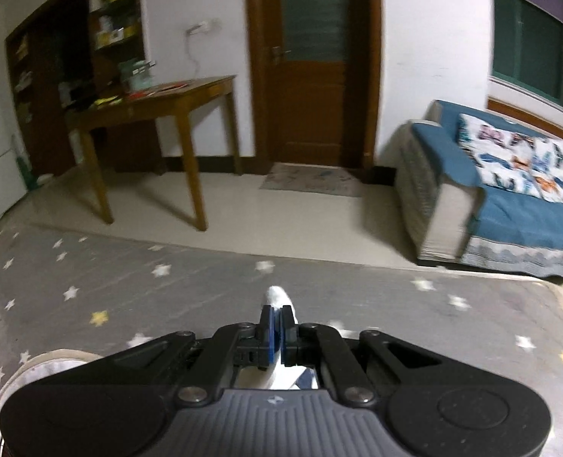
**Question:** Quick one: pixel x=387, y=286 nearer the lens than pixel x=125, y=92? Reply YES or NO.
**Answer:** YES

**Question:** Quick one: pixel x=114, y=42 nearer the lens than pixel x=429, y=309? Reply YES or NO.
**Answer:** NO

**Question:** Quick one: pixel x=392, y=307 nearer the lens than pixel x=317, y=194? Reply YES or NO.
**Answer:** YES

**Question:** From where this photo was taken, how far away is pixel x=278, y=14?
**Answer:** around 5 feet

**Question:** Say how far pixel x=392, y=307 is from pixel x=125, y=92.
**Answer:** around 6 feet

